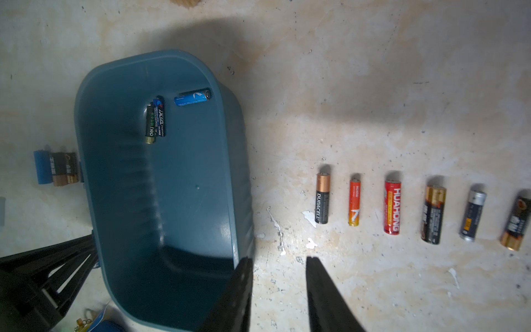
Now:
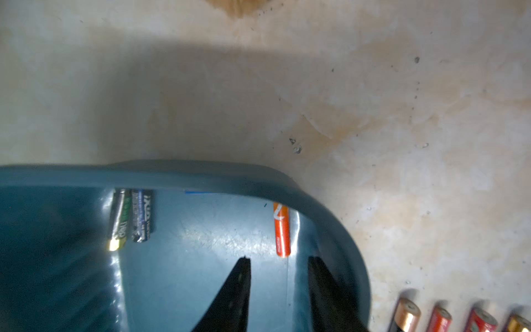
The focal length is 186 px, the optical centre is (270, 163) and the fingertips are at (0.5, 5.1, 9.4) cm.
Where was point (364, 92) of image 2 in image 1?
[263, 28]
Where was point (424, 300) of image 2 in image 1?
[340, 173]
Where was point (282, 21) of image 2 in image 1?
[214, 3]
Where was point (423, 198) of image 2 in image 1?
[318, 90]
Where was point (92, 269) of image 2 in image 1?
[140, 155]
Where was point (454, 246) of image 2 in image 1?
[353, 125]
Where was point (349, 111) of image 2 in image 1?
[257, 41]
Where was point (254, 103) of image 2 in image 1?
[206, 51]
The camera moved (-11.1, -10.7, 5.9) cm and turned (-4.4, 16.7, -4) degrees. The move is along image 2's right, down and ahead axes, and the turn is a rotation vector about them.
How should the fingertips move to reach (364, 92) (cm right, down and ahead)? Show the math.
Same point in image 1: (263, 28)
Lens distortion: small
With the camera's turn undone = (263, 28) rotated by (4.4, -16.7, 4) degrees = (216, -5)
Parallax in x = 216 − 364 = -148 px
Pixels from centre = 216 − 270 = -54 px
Depth = (focal length × move right − pixels from centre × move ahead) ÷ parallax = (186 × (-11.1) − (-54) × 5.9) ÷ (-148) = (-2064.6 − (-318.6)) ÷ (-148) = -1746 ÷ (-148) = 11.8 cm
Right of the camera ≈ 6.0 cm
Down from the camera ≈ -4.2 cm
From the fingertips = (right, down, depth) − fingertips = (6.0, -4.2, 11.8) − (0.5, 5.1, 9.4) = (5.5, -9.3, 2.4) cm
Between the fingers? no
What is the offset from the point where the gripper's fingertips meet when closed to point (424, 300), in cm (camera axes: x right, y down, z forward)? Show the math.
Same point in image 1: (340, 173)
Lens distortion: small
With the camera's turn undone = (340, 173) rotated by (4.4, -16.7, 4) degrees = (282, 161)
Parallax in x = 282 − 424 = -142 px
Pixels from centre = 282 − 270 = 12 px
Depth = (focal length × move right − pixels from centre × move ahead) ÷ parallax = (186 × (-11.1) − 12 × 5.9) ÷ (-142) = (-2064.6 − 70.8) ÷ (-142) = -2135.4 ÷ (-142) = 15.0 cm
Right of the camera ≈ 12.4 cm
Down from the camera ≈ 10.4 cm
From the fingertips = (right, down, depth) − fingertips = (12.4, 10.4, 15.0) − (0.5, 5.1, 9.4) = (11.9, 5.3, 5.6) cm
Between the fingers? no
